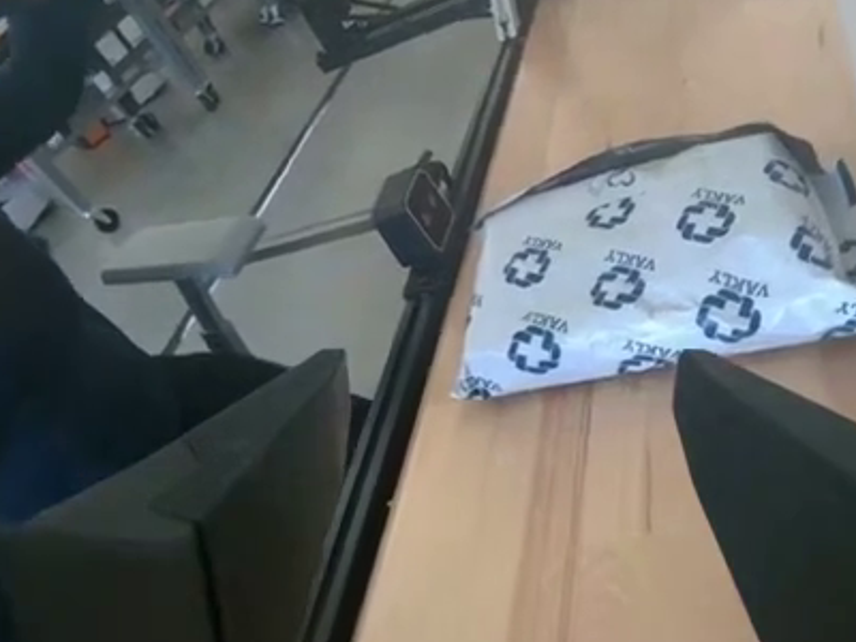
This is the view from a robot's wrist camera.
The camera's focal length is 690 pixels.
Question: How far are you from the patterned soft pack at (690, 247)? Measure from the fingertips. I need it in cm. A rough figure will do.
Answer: 21 cm

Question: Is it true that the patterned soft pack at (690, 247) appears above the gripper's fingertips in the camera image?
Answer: yes

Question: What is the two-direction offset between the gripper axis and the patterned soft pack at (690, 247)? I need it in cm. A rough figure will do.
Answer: 9 cm to the right, then 4 cm down

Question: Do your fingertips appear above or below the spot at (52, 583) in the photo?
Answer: above

